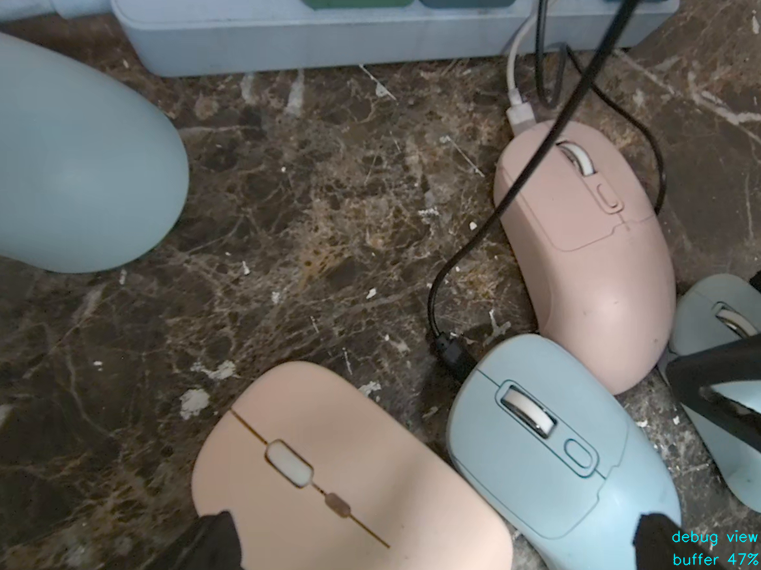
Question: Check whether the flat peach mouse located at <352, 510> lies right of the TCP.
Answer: nope

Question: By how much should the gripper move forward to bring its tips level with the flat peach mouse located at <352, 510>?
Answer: 26 millimeters

